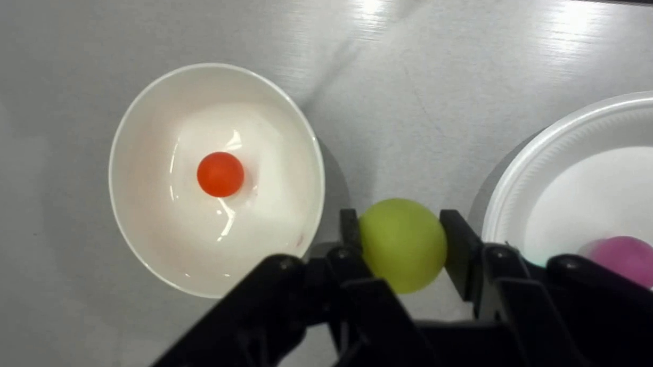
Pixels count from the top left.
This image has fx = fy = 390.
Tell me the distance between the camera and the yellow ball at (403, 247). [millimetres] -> 152
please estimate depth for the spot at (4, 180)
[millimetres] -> 428
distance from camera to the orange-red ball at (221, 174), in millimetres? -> 327
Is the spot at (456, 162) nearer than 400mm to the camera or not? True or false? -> True.
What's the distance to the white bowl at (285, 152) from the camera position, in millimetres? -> 341
